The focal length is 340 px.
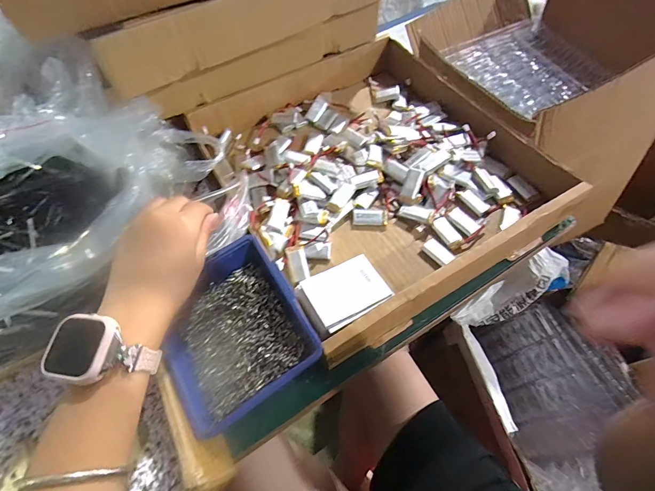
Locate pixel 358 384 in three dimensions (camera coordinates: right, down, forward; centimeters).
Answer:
(5.2, 23.2, 57.1)

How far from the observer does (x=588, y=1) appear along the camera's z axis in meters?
0.67

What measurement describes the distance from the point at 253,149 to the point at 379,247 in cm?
23.5

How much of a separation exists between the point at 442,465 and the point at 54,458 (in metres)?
0.49

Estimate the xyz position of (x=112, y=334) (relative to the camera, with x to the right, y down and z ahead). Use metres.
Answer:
(-0.137, 0.056, 0.217)

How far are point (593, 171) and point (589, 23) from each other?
0.33 meters

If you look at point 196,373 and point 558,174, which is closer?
point 196,373

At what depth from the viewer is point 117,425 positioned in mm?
216

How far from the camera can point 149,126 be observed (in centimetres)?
39.8

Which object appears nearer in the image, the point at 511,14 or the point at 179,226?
the point at 179,226

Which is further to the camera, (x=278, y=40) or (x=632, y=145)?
(x=632, y=145)

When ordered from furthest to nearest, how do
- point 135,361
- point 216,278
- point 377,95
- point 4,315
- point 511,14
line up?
1. point 511,14
2. point 377,95
3. point 216,278
4. point 4,315
5. point 135,361

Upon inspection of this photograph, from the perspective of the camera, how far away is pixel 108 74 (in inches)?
14.45

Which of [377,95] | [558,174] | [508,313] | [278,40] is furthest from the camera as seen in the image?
[508,313]

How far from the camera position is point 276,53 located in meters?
0.47

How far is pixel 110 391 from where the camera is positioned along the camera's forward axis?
21.6cm

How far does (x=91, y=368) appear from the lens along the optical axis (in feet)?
0.67

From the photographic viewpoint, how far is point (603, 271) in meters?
0.73

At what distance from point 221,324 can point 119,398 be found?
12.1 centimetres

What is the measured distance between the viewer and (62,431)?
0.670 ft

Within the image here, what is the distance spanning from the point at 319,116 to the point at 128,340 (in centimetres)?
40.3

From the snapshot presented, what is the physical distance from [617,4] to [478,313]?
1.963 ft

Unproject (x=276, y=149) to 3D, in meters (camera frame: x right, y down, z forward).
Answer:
(-0.070, -0.132, 0.469)
